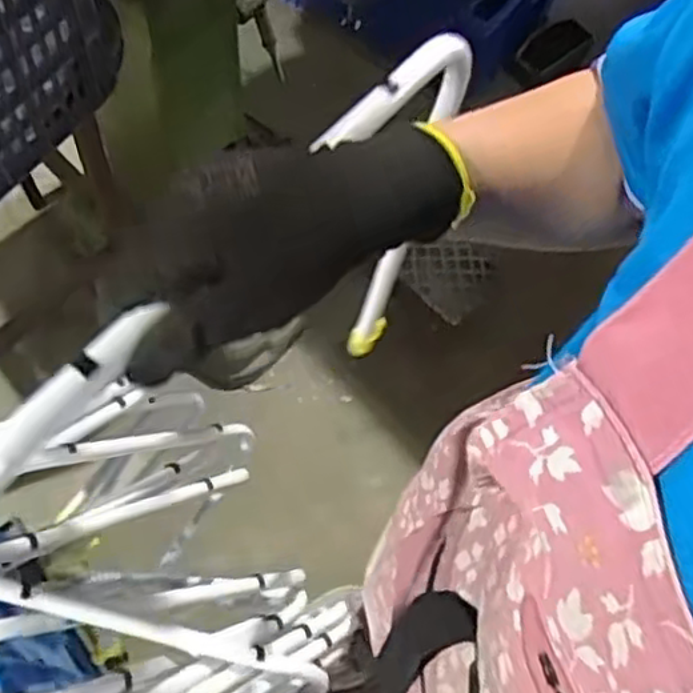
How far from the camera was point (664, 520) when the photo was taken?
0.682 feet

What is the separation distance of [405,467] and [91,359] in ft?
4.042

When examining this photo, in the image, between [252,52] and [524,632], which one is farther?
[252,52]

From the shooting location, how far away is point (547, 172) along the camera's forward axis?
1.207 ft

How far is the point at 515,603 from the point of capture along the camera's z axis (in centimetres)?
29.8

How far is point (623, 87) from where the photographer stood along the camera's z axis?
306 mm

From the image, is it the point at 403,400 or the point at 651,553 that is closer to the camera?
the point at 651,553

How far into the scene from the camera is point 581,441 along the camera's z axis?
0.752 ft

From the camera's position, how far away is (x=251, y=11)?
1257 millimetres

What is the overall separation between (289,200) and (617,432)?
156 millimetres

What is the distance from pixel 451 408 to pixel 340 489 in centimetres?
26.7

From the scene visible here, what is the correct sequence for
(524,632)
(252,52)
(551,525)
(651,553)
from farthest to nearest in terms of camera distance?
(252,52) > (524,632) > (551,525) > (651,553)

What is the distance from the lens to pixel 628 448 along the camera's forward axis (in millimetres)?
215

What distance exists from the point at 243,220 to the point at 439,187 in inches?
3.36

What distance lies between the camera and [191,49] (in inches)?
46.81

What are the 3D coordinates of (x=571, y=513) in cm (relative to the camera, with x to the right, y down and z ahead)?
(6.0, 4.4, 23.3)

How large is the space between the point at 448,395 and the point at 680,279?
1364mm

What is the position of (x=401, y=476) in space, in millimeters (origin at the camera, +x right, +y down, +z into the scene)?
(94, 224, 1509)

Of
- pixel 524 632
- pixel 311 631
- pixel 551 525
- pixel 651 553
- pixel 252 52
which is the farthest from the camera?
pixel 252 52

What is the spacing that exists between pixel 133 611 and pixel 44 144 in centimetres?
48.5

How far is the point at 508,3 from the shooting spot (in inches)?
65.49

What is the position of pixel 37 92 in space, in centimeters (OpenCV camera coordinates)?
(-31.2, -25.6, 78.4)
